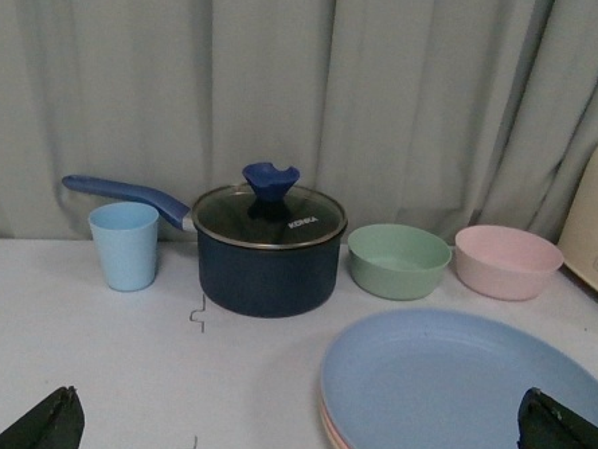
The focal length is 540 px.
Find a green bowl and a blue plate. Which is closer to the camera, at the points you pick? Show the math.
Green bowl: pixel (399, 250), depth ≈ 67.4 cm
Blue plate: pixel (423, 386), depth ≈ 46.7 cm
Comparison: 46.7 < 67.4
Answer: blue plate
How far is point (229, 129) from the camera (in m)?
0.612
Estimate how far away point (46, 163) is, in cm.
63.5
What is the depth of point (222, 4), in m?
0.534
